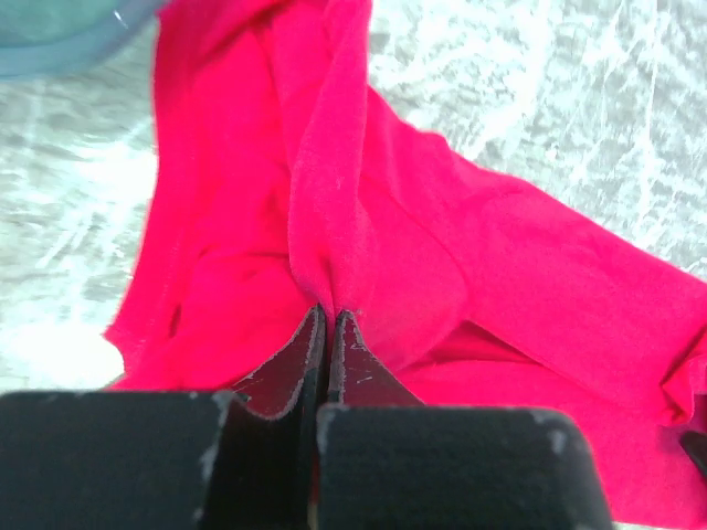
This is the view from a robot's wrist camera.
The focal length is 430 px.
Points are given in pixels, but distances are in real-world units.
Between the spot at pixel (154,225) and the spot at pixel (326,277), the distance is eleven centimetres.
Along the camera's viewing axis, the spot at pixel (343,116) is twenty-three centimetres out.
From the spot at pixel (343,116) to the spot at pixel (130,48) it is twelve centimetres.
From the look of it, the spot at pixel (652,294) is thirty-two centimetres from the camera.
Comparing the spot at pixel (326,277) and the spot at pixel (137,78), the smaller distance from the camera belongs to the spot at pixel (326,277).
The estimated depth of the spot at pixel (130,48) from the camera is twenty-three centimetres.
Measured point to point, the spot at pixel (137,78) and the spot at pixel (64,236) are nine centimetres apart.
